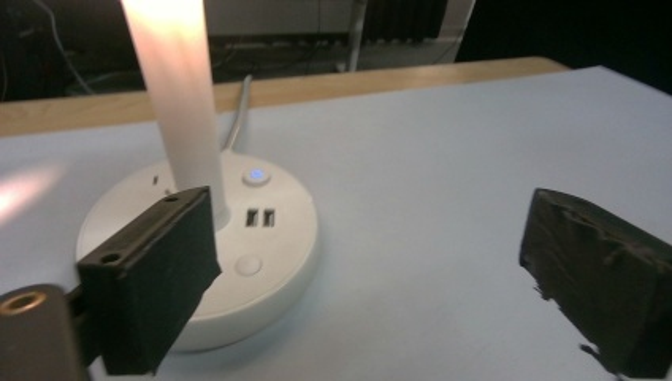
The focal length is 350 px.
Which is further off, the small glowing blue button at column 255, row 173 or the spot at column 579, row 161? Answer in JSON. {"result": "spot at column 579, row 161"}
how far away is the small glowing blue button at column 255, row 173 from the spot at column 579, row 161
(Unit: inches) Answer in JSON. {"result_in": 11.9}
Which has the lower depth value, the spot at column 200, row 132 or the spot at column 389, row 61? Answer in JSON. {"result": "spot at column 200, row 132"}
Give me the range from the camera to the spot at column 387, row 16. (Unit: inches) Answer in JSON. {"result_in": 79.4}
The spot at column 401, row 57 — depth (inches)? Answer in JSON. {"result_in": 82.1}
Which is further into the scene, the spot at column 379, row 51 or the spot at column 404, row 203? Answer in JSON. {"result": "spot at column 379, row 51"}
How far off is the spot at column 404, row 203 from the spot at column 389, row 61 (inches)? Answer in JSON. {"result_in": 77.2}
